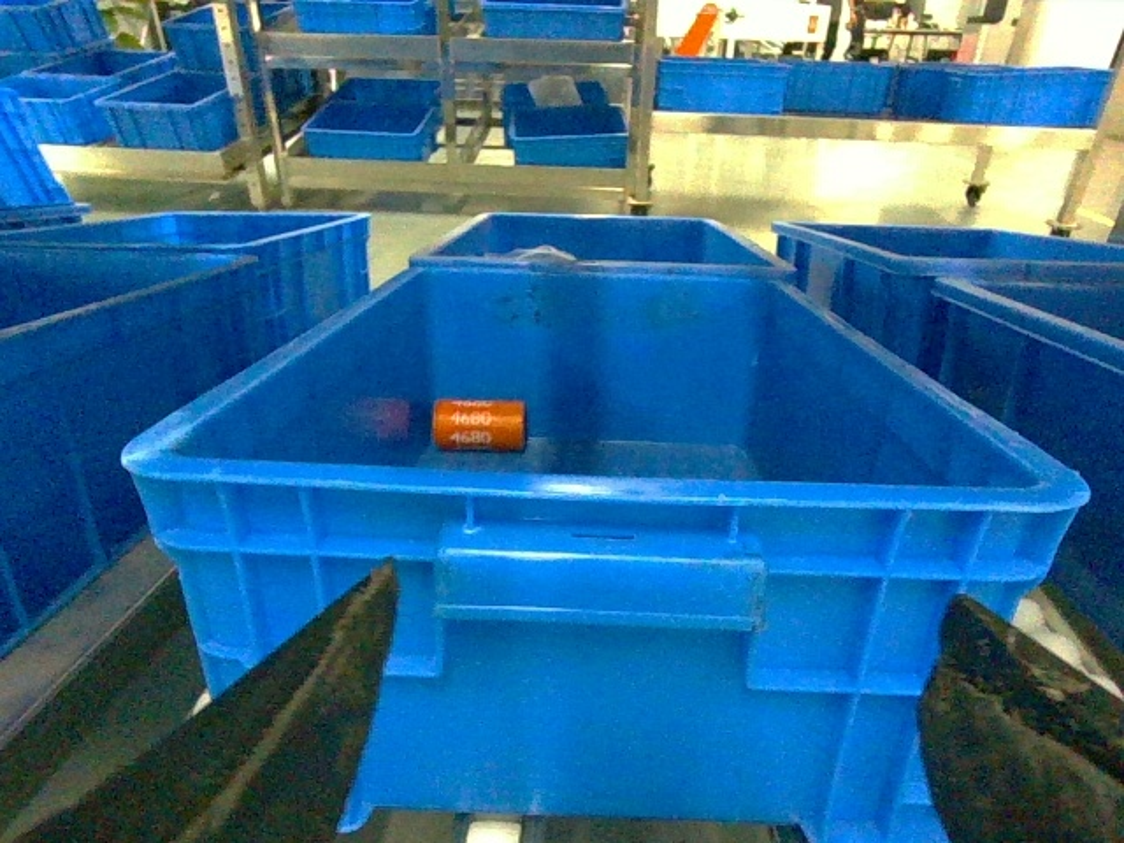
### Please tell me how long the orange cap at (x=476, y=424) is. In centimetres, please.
roughly 8.0 centimetres

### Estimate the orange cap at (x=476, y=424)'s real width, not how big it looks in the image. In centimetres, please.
roughly 4.3 centimetres

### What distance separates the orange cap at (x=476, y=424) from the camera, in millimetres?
roughly 610 millimetres

